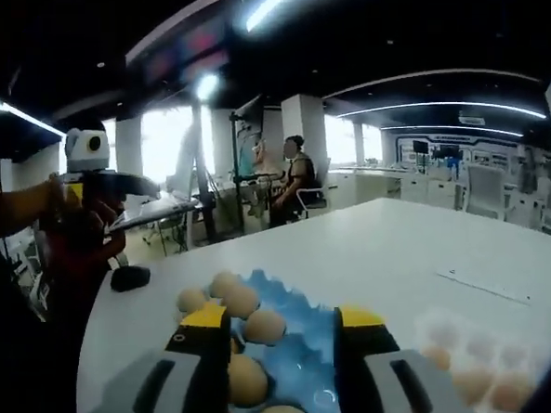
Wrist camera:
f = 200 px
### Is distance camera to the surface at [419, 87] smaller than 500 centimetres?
Yep.

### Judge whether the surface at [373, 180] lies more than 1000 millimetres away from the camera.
Yep.

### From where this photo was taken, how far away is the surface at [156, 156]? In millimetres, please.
3644 millimetres.

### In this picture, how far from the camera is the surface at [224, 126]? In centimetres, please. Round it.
435 centimetres.

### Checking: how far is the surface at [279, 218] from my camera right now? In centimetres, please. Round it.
205 centimetres.

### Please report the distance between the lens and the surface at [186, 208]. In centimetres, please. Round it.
49 centimetres.

